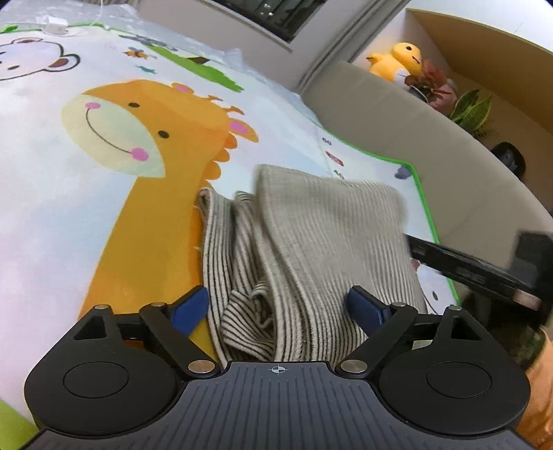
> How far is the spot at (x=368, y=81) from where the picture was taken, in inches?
34.5 inches
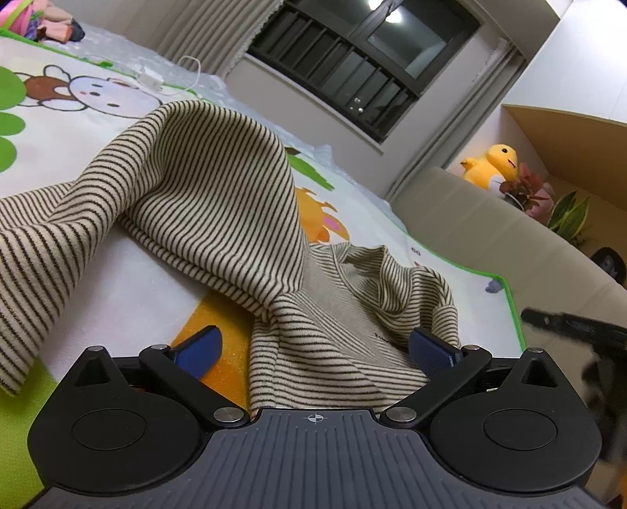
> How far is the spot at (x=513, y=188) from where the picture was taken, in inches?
37.3 inches
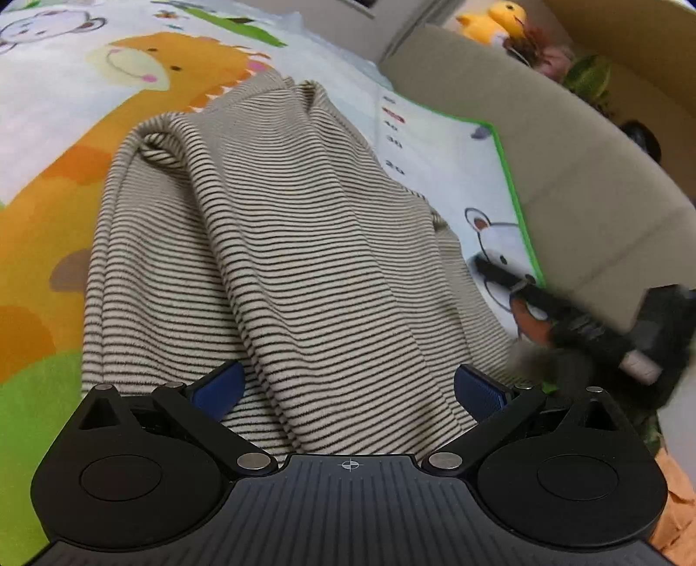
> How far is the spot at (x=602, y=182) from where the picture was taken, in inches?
15.1 inches
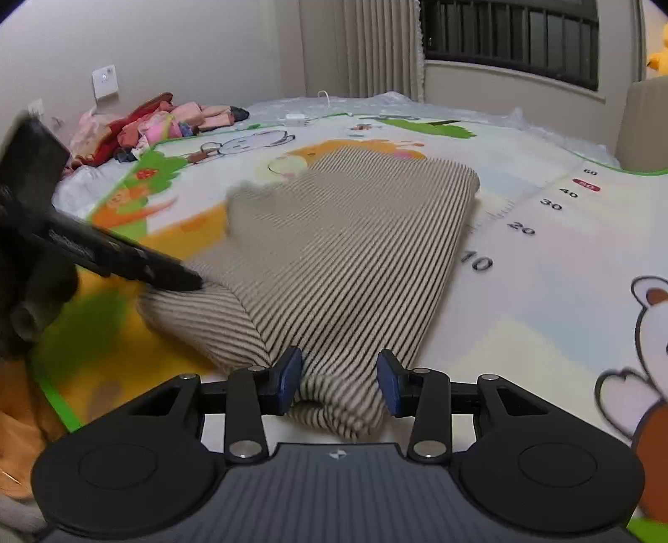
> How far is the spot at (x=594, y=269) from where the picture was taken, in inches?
8.5 inches
